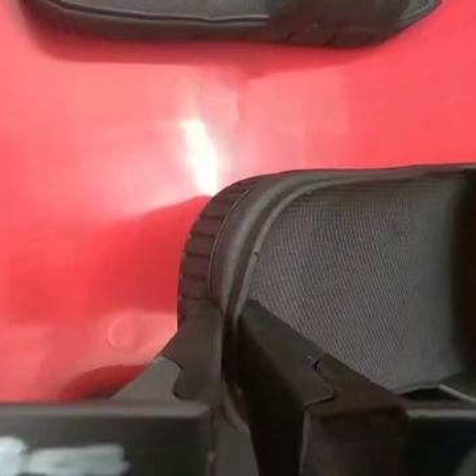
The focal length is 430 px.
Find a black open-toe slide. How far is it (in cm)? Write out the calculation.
Location: (340, 24)
Opposite edges: (62, 23), (411, 23)
Apparent span = 411 - 62 = 349 px
Actual span ≈ 18.3 cm
Depth = focal length * actual span / apparent span = 430 * 18.3 / 349 = 22.5 cm
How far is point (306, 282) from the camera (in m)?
0.154
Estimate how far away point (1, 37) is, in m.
0.201
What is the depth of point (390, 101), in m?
0.250
